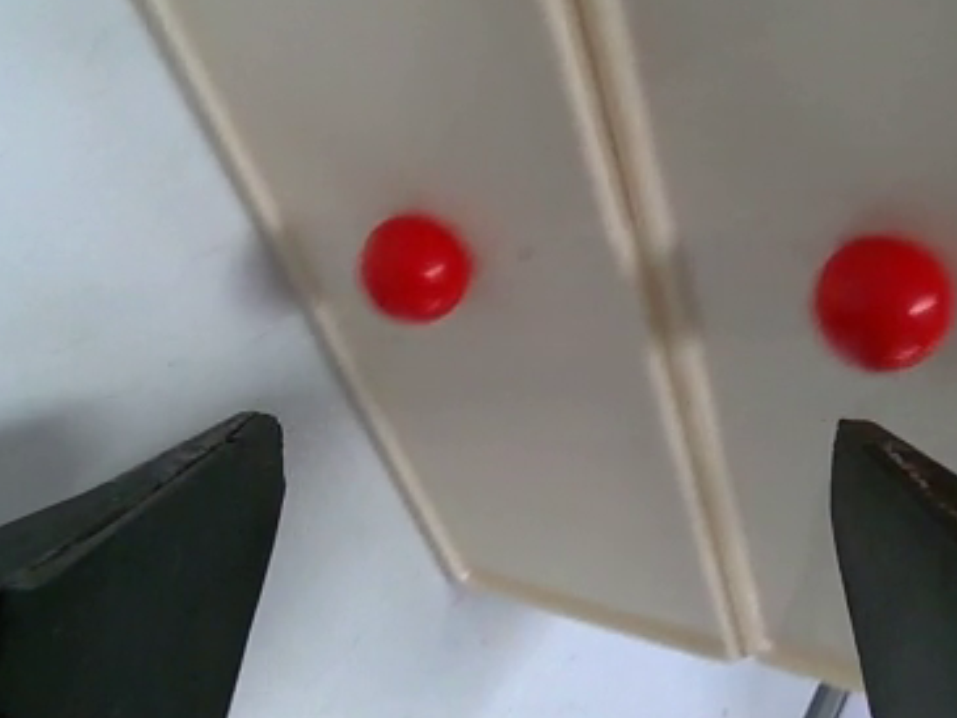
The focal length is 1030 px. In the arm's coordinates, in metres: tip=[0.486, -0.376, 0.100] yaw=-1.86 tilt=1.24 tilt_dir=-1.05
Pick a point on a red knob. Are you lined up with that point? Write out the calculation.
Red knob: at (884, 300)
Going straight down, the gripper lands at: (185, 393)
Error right in the image ≈ 0.012 m
Error up in the image ≈ 0.021 m
Image right, in the arm's axes = (cos(yaw), sin(yaw)) = (cos(-1.86), sin(-1.86)) = (-0.285, -0.958)
Image up, in the arm's axes = (-sin(yaw), cos(yaw)) = (0.958, -0.285)
Move = error right × image right + error up × image up = 0.012 × (-0.285, -0.958) + 0.021 × (0.958, -0.285) = (0.017, -0.017) m
Goal = tip + move = (0.486, -0.376) + (0.017, -0.017) = (0.503, -0.393) m
Distance to move = √(0.017² + (-0.017)²) = 0.024 m
Lined up (within 0.02 m)? 0.024 ≥ 0.02, so no
